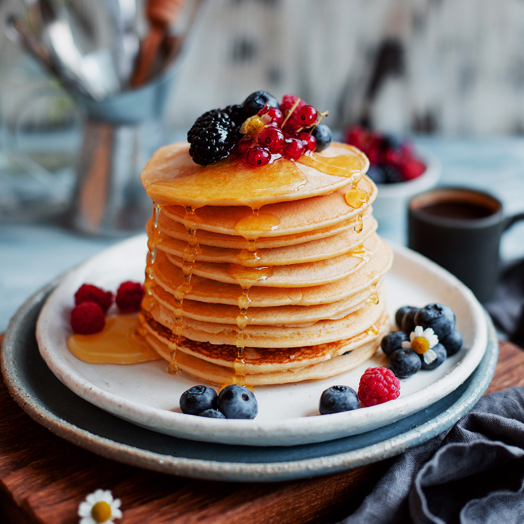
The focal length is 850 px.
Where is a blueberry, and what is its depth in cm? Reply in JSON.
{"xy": [338, 400], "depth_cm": 36.8}
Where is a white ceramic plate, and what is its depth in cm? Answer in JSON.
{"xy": [275, 401], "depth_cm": 38.7}
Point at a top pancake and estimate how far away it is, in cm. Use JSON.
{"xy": [247, 179], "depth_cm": 38.1}
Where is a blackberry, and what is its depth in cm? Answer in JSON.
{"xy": [211, 137], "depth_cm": 38.5}
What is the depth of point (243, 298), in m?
0.381
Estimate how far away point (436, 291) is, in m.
0.471
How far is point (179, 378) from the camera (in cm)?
40.1
